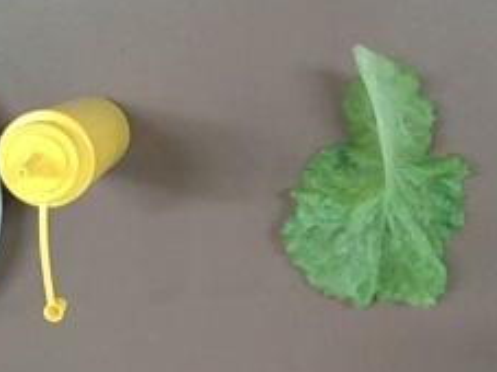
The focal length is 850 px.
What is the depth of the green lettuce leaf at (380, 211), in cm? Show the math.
Physical size ≈ 14.1 cm
Opposite edges: (342, 299), (431, 99)
Size in pixels = √((431 − 342)² + (299 − 99)²) = 219 px
Distance from the camera = focal length × physical size / size in pixels = 850 × 14.1 / 219 = 54.7 cm
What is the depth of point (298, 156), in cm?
54.9
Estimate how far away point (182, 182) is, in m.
0.553
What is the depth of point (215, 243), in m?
0.562
